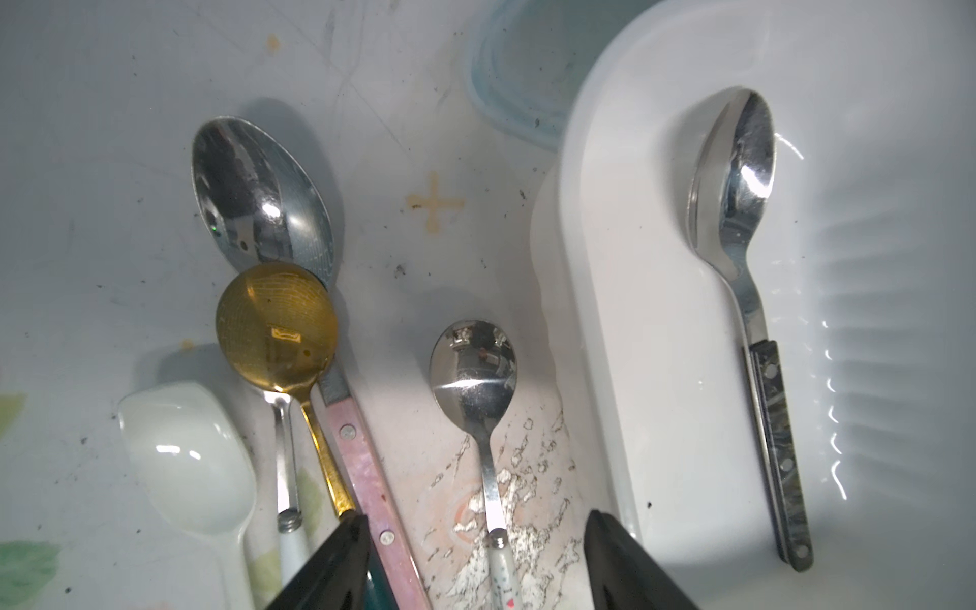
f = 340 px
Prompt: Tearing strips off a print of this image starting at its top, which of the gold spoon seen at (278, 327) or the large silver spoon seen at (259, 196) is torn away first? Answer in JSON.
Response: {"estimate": "the large silver spoon"}

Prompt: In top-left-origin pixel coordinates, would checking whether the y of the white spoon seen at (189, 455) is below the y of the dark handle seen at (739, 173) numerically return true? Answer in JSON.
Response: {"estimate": "no"}

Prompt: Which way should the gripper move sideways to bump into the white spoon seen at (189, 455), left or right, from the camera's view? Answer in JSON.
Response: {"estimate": "left"}

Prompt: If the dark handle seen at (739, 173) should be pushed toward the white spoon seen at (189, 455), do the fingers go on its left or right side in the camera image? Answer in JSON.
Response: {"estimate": "right"}

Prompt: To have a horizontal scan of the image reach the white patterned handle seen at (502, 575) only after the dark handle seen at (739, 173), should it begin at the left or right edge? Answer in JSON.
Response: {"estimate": "right"}

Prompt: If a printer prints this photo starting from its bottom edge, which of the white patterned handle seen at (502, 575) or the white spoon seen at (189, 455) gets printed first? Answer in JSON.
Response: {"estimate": "the white patterned handle"}

